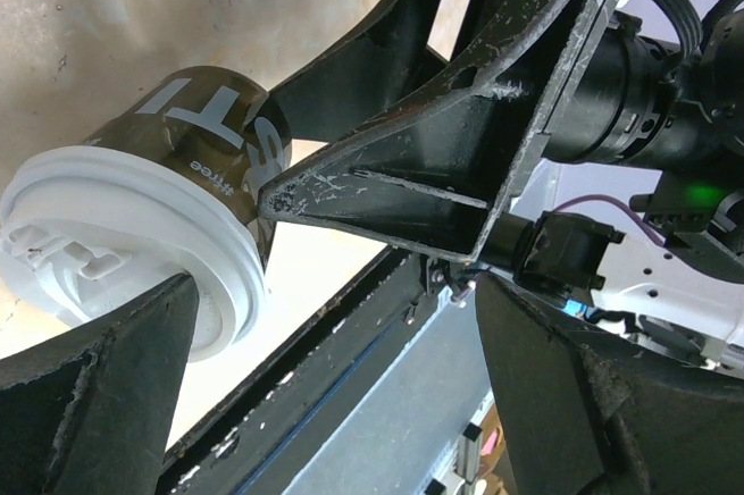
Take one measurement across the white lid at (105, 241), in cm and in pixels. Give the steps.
True size ≈ 8.0 cm
Opposite edges: (0, 211), (264, 288)
Size in pixels = √((264 − 0)² + (288 − 211)²) = 275 px
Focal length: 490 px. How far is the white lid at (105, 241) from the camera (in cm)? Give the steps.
Depth = focal length × true size ÷ size in pixels = 490 × 8.0 ÷ 275 = 14.3 cm
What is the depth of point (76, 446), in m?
0.080
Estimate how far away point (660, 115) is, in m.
0.191
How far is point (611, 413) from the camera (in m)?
0.076
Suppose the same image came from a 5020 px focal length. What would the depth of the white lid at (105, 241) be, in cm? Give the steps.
Depth = focal length × true size ÷ size in pixels = 5020 × 8.0 ÷ 275 = 146.0 cm
